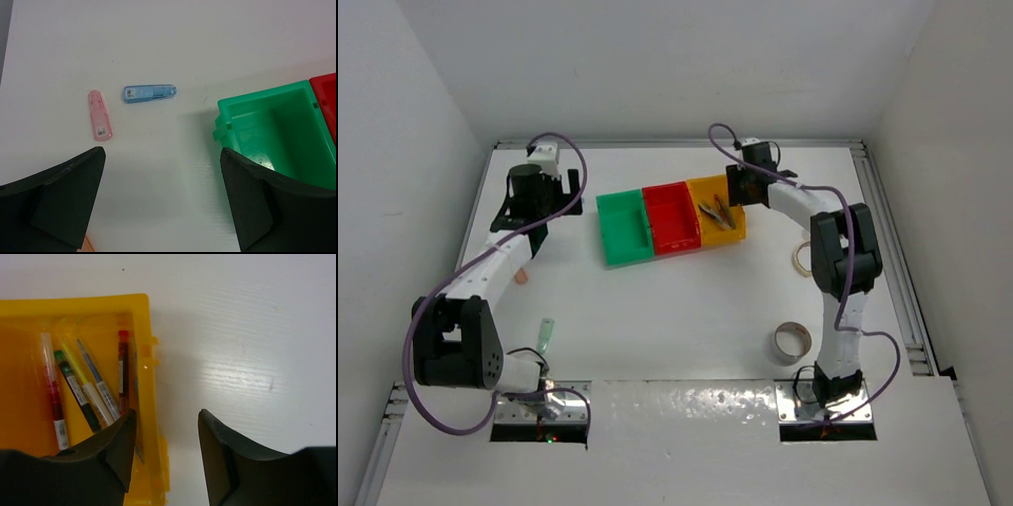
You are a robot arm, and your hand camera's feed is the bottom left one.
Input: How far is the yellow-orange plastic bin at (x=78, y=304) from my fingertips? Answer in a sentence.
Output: The distance from the fingertips to the yellow-orange plastic bin at (x=78, y=304) is 9.1 cm.
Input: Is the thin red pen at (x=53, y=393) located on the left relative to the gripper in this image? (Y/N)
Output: Y
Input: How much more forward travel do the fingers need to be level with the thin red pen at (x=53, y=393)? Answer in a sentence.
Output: The gripper's remaining advance to be level with the thin red pen at (x=53, y=393) is 3.7 cm.
